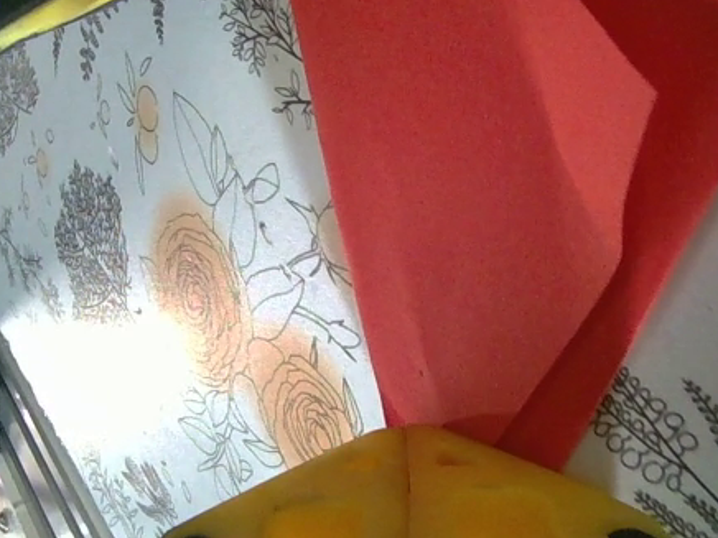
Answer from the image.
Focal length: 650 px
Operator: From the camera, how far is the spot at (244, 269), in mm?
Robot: 126
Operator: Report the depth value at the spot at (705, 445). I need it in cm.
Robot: 6.5
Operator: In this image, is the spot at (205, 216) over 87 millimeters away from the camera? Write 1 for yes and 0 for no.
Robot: 1
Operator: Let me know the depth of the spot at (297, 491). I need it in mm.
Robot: 75
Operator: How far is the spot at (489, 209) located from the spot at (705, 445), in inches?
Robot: 1.4
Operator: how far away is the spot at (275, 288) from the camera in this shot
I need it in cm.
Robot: 11.9
